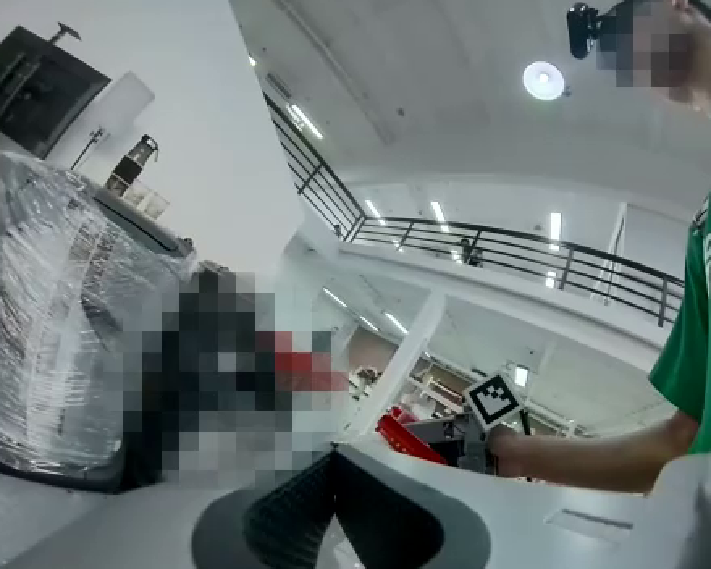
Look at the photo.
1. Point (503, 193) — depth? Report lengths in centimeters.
About 520.3 cm.
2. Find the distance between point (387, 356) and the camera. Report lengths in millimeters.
Approximately 6576 mm.
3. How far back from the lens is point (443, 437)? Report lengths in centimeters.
Maybe 30.5 cm.
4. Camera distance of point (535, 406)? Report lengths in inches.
That's 202.4 in.
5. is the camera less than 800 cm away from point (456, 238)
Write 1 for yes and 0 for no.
1
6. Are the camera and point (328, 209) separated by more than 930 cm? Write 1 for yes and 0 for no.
0
